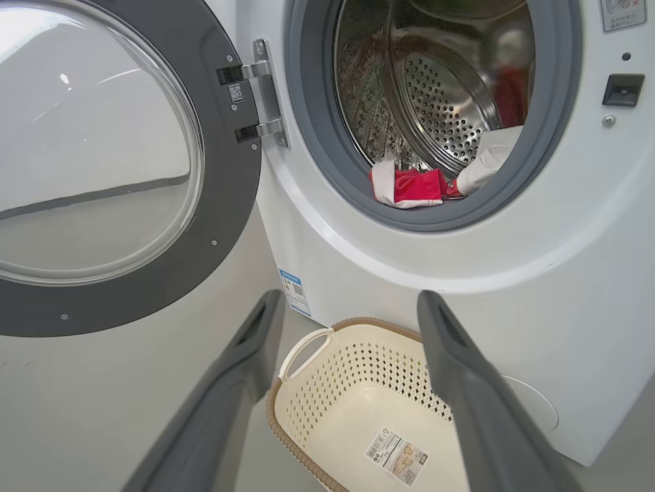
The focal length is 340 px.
### what is distance of the spot at pixel (104, 363) to the camera
Give it in centimeters. Use a full sentence.
The depth of the spot at pixel (104, 363) is 76.6 cm.

### Estimate how far from the lens the spot at pixel (184, 273) is. Give it in centimeters. Use a full sentence.
The image puts the spot at pixel (184, 273) at a depth of 48.3 cm.

### What's the front-to-back distance from the spot at pixel (617, 238) to the spot at pixel (80, 49), relative to the camera? Give it in centimeters. Use a full sentence.
The depth gap between the spot at pixel (617, 238) and the farther spot at pixel (80, 49) is 8.6 cm.

### Could you check which is nearer to the camera, the spot at pixel (185, 148) or the spot at pixel (644, 143)? Use a full sentence.
Comparing how far the spot at pixel (185, 148) and the spot at pixel (644, 143) are from the camera, the nearer is the spot at pixel (644, 143).

### How far from the camera would you say the spot at pixel (621, 370) is? Give it in centimeters. Use a full sentence.
Seen from the camera, the spot at pixel (621, 370) lies at a depth of 31.5 cm.

### How long would a straight line from the spot at pixel (644, 143) to the spot at pixel (184, 273) be? Give it in centimeters. Use a full sentence.
Taking depth into account, the spot at pixel (644, 143) and the spot at pixel (184, 273) are 51.9 cm apart.

